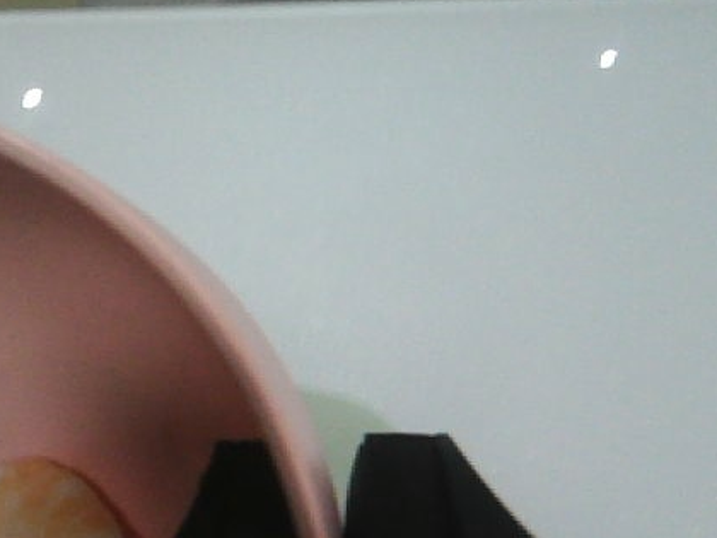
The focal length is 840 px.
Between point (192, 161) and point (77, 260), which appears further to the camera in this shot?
point (192, 161)

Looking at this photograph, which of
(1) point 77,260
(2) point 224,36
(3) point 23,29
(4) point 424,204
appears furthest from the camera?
(3) point 23,29

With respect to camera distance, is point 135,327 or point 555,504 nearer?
point 135,327

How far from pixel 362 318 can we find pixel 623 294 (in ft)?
0.391

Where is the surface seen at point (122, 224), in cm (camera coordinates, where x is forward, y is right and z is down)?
(10.5, -3.0, -0.6)

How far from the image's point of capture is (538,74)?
19.38 inches

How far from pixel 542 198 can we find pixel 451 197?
45 mm

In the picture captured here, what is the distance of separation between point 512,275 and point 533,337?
0.036 m

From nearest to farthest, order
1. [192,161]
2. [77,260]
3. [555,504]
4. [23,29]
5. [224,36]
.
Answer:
1. [77,260]
2. [555,504]
3. [192,161]
4. [224,36]
5. [23,29]

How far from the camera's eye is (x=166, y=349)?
0.460ft

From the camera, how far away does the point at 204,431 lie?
14.2cm

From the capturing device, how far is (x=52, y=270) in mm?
139

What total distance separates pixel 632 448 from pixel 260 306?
179 mm

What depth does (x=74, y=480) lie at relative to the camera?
6.23 inches

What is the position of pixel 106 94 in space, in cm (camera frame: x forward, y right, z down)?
(53.5, -16.2, -11.2)

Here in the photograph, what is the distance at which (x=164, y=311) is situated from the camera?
0.135 m

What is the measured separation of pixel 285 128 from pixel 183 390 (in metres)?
0.365

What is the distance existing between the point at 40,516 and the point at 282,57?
1.379 feet

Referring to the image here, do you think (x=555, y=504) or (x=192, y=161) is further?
(x=192, y=161)

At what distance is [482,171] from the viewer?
450 mm

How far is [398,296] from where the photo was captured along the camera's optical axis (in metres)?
0.404

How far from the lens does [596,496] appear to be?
13.11 inches

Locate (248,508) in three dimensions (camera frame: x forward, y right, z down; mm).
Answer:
(98, -13, 28)
